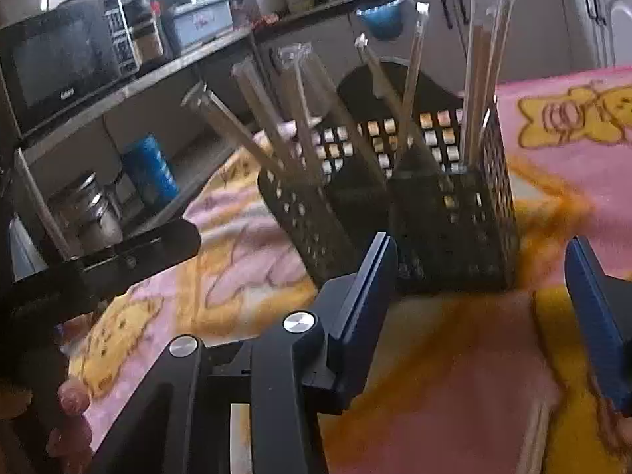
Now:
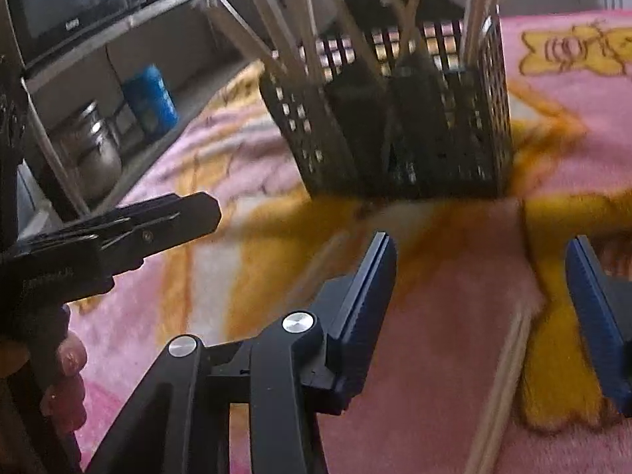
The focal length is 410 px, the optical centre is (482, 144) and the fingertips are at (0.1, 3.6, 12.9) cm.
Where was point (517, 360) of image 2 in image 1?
[538, 452]
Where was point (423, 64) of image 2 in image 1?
[422, 157]
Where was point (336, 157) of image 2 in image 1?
[340, 254]
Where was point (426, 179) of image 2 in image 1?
[434, 274]
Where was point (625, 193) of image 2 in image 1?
out of view
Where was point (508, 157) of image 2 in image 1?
[515, 244]
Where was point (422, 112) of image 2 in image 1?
[425, 211]
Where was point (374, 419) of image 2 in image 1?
out of view
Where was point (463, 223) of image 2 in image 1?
[474, 316]
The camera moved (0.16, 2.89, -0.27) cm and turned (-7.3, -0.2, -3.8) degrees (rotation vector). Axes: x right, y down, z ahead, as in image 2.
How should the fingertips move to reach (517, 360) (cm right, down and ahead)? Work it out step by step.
Same point in image 1: (538, 452)
Lens distortion: too large to triangulate
Estimated depth ≈ 18.6 cm
Right of the camera ≈ 1.8 cm
Down from the camera ≈ 10.9 cm
Offset = (right, down, depth) - fingertips = (1.8, 10.9, 18.6) - (0.1, 3.6, 12.9) = (1.7, 7.3, 5.7) cm
Between the fingers? no
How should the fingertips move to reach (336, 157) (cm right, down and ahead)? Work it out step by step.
Same point in image 1: (340, 254)
Lens distortion: too large to triangulate
Estimated depth ≈ 30.4 cm
Right of the camera ≈ -11.3 cm
Down from the camera ≈ 1.0 cm
Offset = (right, down, depth) - fingertips = (-11.3, 1.0, 30.4) - (0.1, 3.6, 12.9) = (-11.4, -2.6, 17.5) cm
Between the fingers? no
